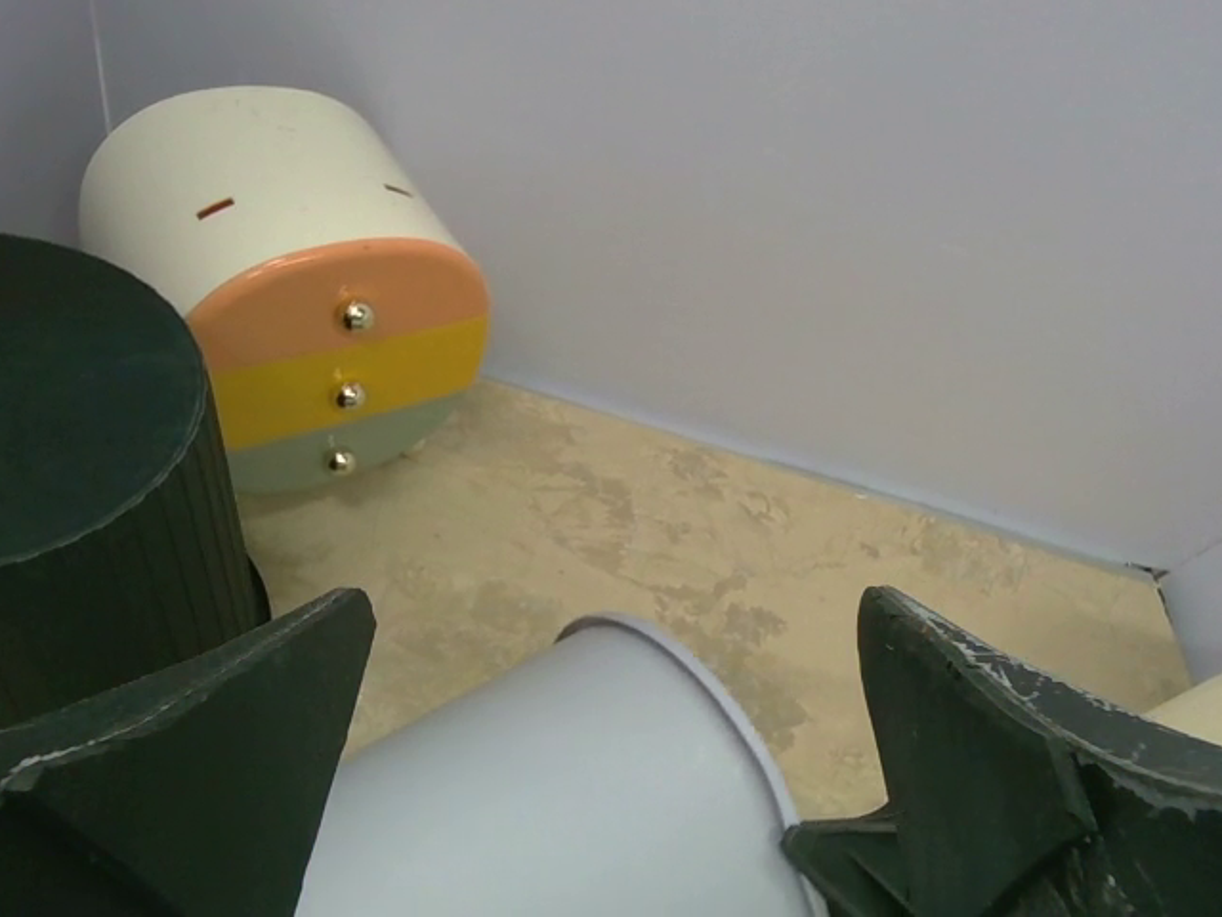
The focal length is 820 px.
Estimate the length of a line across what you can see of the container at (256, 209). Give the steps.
Real span ≈ 28.3 cm
Edge pixels: (177, 96), (404, 450)
Span in the image = √((404 − 177)² + (450 − 96)²) = 421 px
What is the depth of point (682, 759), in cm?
40.1
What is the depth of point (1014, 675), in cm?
10.0
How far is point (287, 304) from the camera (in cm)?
48.0
